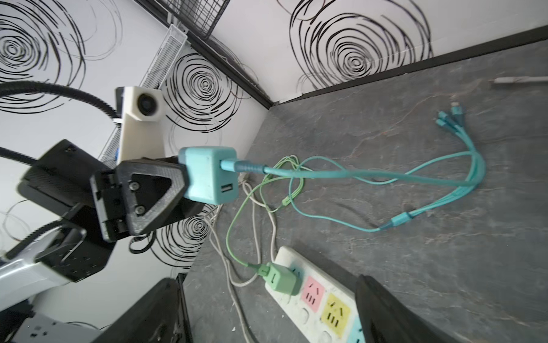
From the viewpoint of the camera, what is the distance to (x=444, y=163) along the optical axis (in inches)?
10.77

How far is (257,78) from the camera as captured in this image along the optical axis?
786 millimetres

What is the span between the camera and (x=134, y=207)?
182mm

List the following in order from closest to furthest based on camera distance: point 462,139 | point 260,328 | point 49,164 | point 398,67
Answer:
1. point 49,164
2. point 462,139
3. point 260,328
4. point 398,67

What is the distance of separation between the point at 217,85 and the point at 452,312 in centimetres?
81.2

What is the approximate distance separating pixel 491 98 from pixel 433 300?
0.240m

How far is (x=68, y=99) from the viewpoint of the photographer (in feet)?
1.848

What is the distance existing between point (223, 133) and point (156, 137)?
592 millimetres

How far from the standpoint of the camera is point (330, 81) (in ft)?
1.911

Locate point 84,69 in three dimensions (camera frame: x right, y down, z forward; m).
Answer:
(-0.558, -0.282, 0.574)

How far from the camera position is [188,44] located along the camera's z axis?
699 millimetres

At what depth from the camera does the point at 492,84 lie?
271 millimetres

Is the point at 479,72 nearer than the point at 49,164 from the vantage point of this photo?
No

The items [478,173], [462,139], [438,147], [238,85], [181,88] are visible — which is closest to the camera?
[478,173]

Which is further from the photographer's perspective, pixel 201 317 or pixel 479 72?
pixel 201 317

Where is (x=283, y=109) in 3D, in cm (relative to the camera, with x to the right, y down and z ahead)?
(3.0, -20.3, 71.4)

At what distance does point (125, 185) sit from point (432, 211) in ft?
1.129

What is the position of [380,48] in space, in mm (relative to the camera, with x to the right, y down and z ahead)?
(216, -235, 421)

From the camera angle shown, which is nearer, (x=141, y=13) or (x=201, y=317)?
(x=201, y=317)

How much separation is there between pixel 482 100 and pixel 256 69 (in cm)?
62.8

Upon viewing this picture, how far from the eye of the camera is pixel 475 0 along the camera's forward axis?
290mm

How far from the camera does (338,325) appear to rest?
256 millimetres

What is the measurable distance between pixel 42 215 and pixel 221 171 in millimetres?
779
